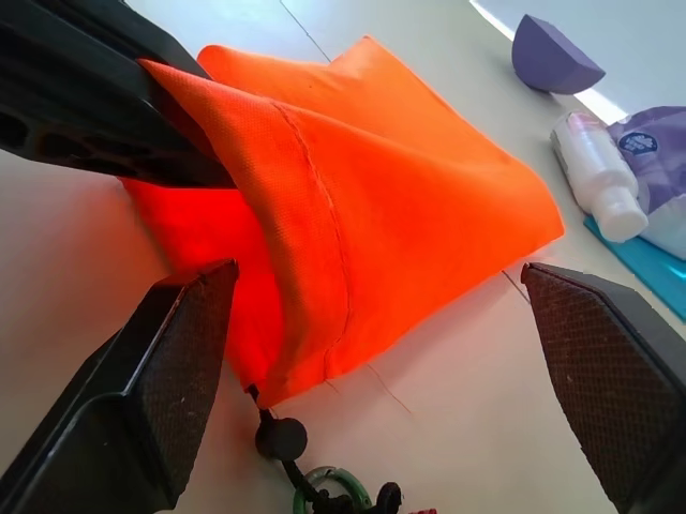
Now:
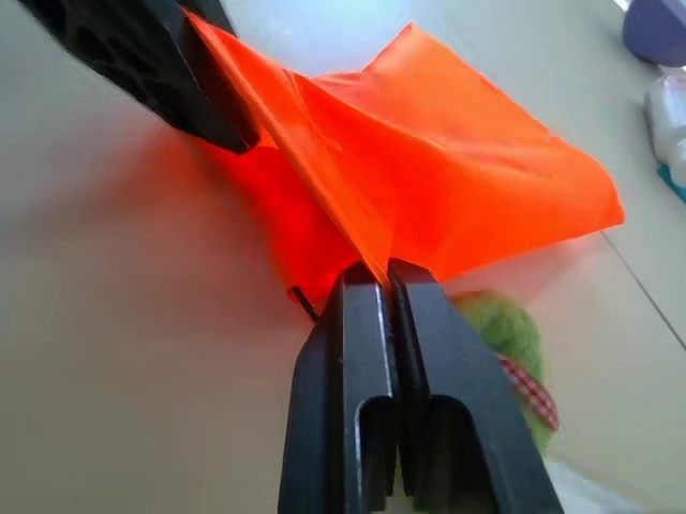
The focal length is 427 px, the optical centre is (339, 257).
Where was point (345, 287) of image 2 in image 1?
on the gripper
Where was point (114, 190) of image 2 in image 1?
out of view
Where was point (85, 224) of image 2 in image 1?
out of view
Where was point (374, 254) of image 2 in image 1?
moved
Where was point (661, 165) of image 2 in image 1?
[586, 215]
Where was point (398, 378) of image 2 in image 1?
on the gripper
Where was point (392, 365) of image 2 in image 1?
on the gripper
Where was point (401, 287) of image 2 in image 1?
on the gripper
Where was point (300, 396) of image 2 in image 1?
on the gripper
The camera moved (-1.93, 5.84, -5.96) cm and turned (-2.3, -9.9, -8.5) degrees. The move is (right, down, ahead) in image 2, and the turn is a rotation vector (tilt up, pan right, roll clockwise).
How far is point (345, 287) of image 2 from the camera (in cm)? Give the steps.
Match in image 1: it moves with the camera, so can't triangulate
Depth ≈ 7.6 cm
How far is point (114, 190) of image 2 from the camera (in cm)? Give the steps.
Match in image 1: out of view, so can't triangulate
Depth ≈ 13.3 cm
